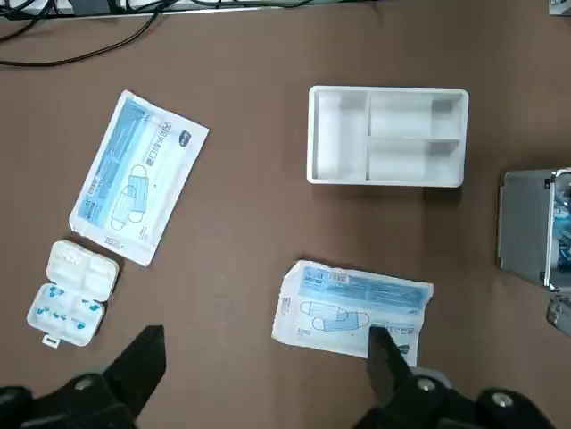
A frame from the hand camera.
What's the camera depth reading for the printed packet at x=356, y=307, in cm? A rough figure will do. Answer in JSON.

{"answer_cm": 56}

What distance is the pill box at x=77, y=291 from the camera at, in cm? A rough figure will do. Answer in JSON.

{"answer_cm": 57}

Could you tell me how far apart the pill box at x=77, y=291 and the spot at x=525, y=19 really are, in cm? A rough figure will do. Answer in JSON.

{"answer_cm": 83}

